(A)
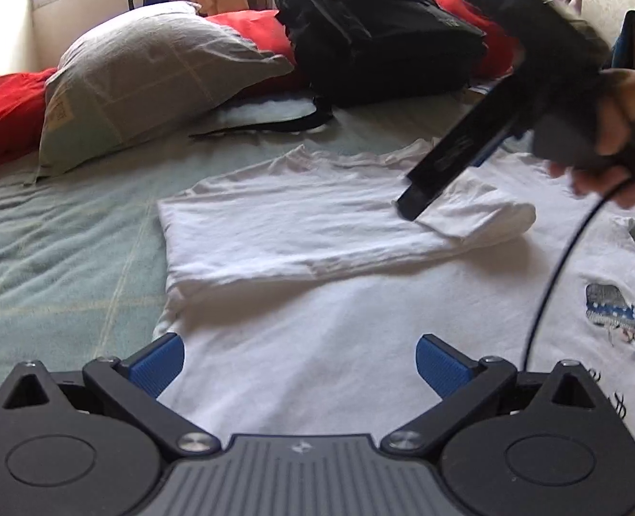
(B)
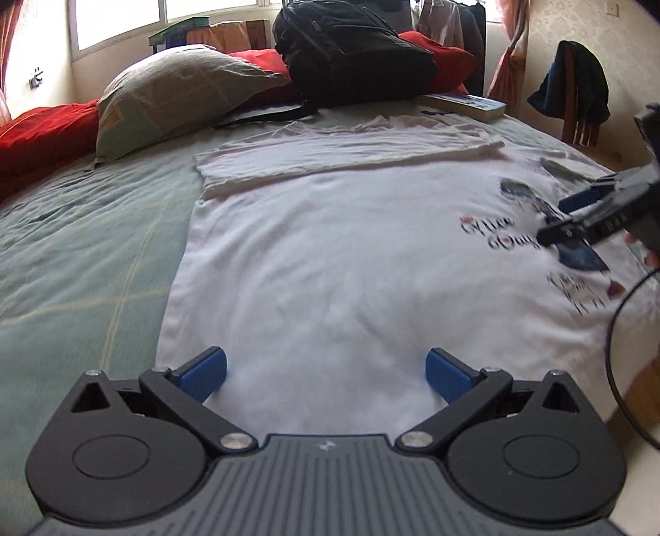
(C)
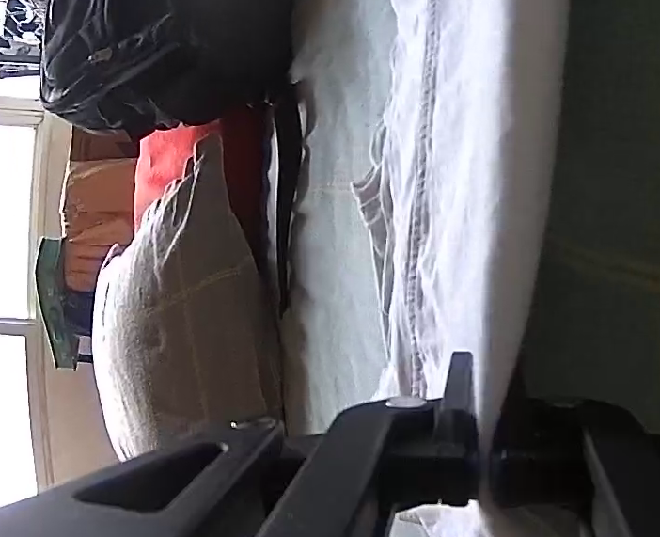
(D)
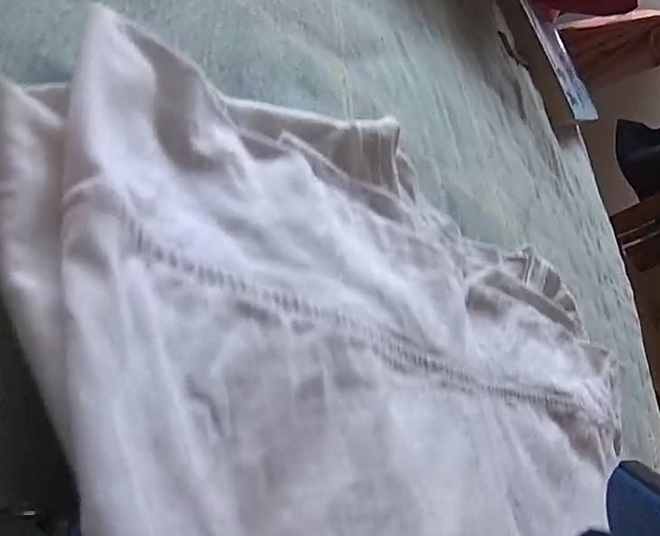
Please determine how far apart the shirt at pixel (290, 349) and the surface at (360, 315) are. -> roughly 0.040 m
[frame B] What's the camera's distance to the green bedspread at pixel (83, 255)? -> roughly 0.226 m
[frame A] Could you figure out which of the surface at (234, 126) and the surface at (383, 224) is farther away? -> the surface at (234, 126)
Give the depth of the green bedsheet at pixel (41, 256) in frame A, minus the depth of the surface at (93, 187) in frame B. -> -0.087 m
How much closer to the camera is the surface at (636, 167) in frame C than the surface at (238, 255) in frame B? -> 0.031 m
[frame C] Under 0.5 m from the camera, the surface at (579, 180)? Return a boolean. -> true
